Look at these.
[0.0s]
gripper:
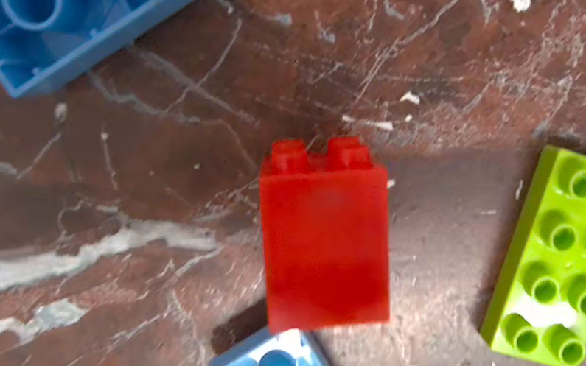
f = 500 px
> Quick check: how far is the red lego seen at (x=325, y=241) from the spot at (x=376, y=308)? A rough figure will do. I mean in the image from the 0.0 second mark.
about 2 centimeters
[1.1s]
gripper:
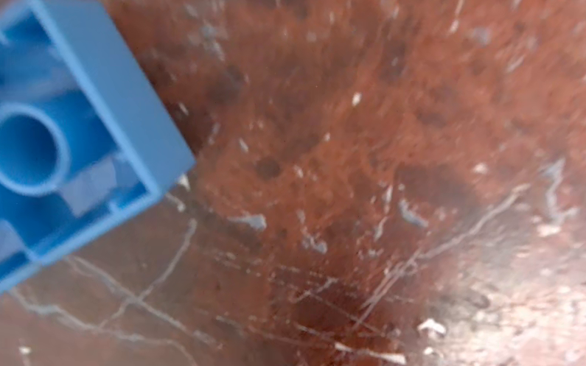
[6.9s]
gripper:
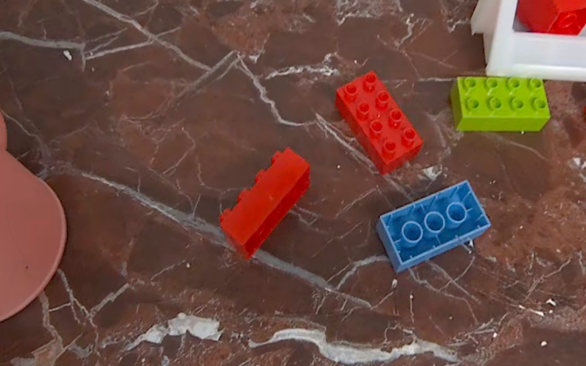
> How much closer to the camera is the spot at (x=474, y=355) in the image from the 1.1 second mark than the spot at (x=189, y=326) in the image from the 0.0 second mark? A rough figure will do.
5 centimeters
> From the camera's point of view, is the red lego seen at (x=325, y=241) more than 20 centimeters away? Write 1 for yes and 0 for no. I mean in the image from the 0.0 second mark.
0
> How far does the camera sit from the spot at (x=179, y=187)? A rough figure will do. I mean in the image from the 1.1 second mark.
about 10 centimeters
